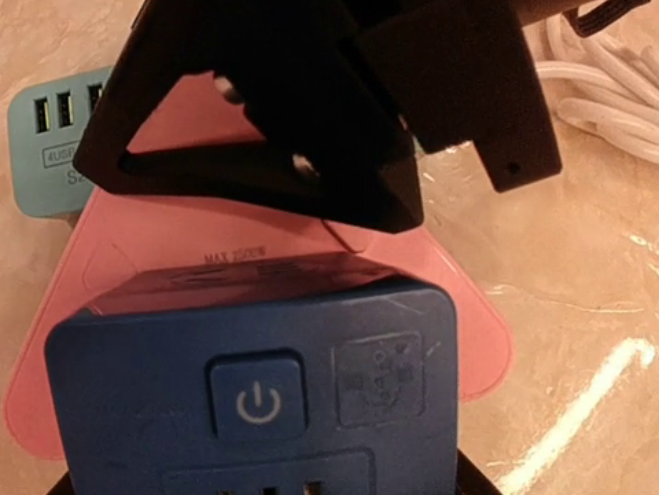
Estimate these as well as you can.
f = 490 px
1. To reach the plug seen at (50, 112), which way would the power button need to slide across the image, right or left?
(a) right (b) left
b
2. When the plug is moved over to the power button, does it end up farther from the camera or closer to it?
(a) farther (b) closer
b
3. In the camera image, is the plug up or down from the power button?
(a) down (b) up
b
